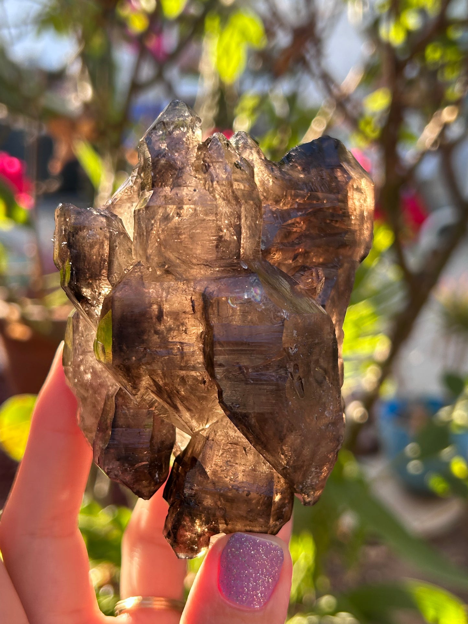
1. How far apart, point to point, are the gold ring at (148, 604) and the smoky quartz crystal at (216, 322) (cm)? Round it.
7
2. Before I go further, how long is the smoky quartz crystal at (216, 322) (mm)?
79
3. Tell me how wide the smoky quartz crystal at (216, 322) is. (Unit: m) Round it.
0.05
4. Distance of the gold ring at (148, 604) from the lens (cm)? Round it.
19
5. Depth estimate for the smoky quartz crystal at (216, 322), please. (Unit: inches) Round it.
6
